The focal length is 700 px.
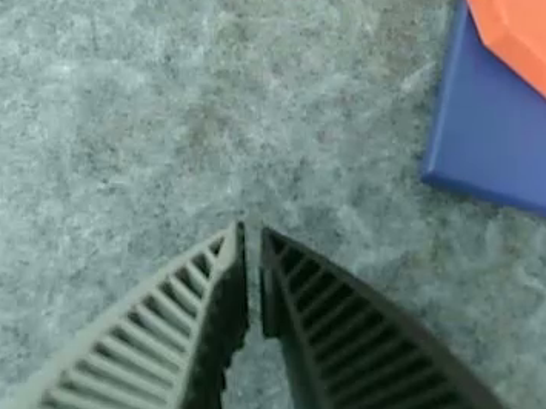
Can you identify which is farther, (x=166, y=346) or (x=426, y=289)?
(x=426, y=289)

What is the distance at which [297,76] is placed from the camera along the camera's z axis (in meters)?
0.144

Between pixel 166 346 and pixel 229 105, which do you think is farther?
pixel 229 105

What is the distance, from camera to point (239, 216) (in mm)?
142

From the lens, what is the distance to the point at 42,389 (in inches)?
3.66

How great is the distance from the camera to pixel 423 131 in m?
0.145

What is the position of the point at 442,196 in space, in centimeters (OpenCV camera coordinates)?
(3.5, -0.2, 14.5)

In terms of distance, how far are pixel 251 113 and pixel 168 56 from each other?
0.069ft

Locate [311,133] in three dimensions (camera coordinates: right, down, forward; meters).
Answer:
(0.008, -0.015, 0.143)

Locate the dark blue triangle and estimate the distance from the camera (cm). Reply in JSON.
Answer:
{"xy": [511, 140], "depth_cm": 13.9}

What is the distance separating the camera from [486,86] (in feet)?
0.457

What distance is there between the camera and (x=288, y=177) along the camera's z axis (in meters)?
0.141

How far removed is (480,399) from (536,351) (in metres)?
0.061

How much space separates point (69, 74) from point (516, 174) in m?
0.093

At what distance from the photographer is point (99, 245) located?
0.459 feet

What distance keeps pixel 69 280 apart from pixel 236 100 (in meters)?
0.048

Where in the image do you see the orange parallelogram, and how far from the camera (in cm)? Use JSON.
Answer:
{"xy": [523, 2], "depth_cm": 13.8}

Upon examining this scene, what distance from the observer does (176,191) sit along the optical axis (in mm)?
141
